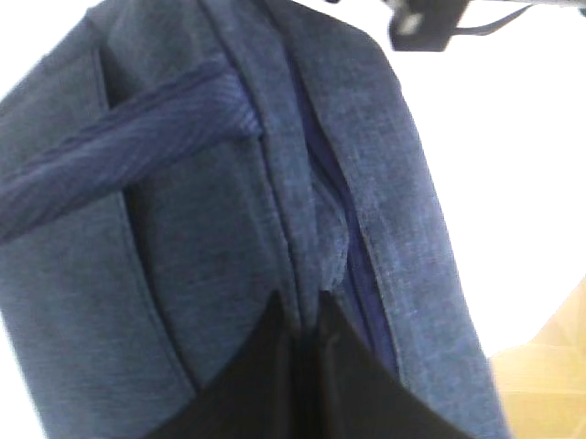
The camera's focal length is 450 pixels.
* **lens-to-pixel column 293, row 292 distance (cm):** 11.0
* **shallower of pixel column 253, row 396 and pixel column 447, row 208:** pixel column 253, row 396
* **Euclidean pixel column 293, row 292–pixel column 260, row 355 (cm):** 2.7
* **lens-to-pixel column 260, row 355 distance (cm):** 8.5
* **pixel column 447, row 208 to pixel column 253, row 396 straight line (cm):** 41.5
